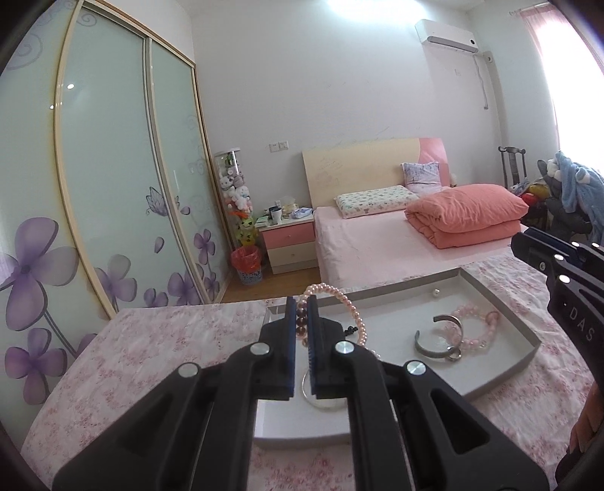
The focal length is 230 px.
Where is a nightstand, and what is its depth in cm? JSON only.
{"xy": [288, 241], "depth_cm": 196.0}
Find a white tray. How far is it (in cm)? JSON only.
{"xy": [393, 311], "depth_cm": 31.4}
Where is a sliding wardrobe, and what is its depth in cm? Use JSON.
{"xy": [112, 220], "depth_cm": 81.9}
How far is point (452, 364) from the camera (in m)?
0.199
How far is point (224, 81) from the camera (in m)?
1.760
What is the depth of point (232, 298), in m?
1.822
